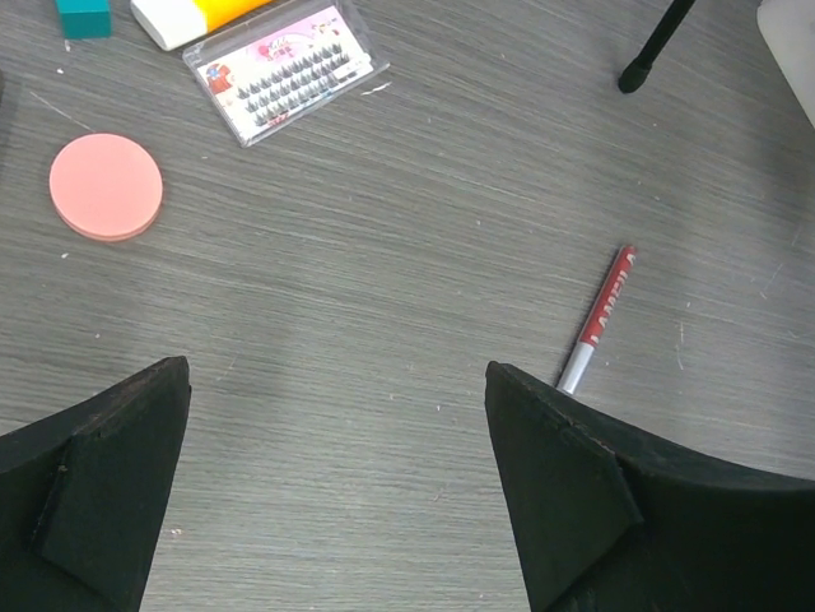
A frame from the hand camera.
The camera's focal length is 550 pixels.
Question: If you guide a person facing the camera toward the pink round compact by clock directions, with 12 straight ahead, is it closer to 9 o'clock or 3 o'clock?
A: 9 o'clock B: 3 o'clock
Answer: B

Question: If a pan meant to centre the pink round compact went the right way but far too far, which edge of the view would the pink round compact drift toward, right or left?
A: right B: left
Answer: A

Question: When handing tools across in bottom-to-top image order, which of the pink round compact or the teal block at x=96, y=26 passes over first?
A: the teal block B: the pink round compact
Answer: B

